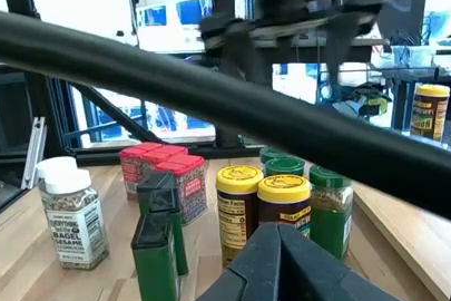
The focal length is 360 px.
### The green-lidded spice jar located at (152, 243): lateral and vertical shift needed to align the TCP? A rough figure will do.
66 mm left / 62 mm down

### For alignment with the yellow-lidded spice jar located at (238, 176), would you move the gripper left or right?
left

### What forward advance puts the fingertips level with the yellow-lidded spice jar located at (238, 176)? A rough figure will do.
243 mm

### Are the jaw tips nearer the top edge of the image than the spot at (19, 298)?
yes

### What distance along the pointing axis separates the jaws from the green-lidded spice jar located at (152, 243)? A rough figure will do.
100 mm

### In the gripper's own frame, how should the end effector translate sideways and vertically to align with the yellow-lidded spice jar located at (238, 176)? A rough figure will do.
12 mm left / 71 mm down

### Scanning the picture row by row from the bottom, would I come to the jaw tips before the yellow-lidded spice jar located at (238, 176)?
yes

